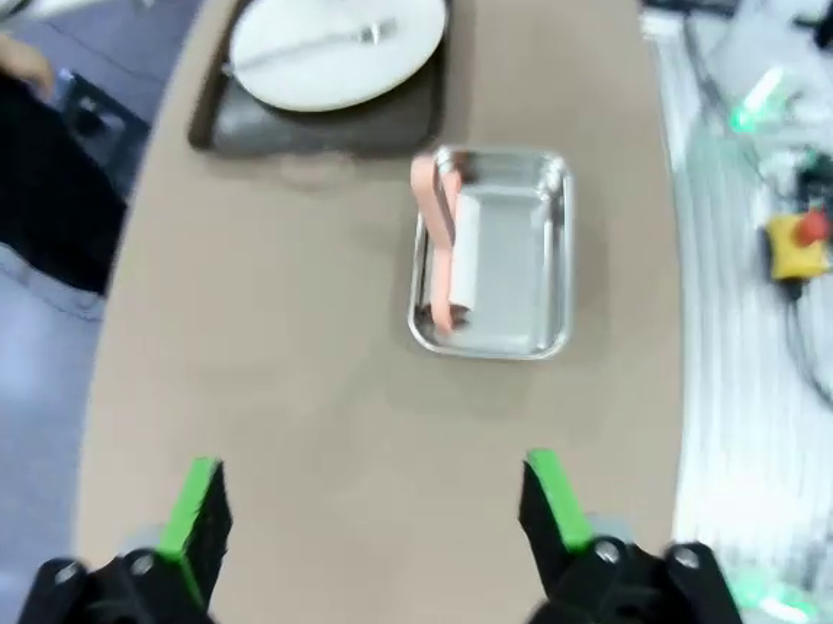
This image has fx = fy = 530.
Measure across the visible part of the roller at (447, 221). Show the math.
Real size ≈ 15.3 cm
Opposite edges: (441, 158), (458, 327)
Size in pixels = sqrt((458 - 441)^2 + (327 - 158)^2) = 170 px
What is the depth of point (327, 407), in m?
0.47
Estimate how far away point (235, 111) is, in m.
0.58
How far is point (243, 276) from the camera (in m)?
0.52
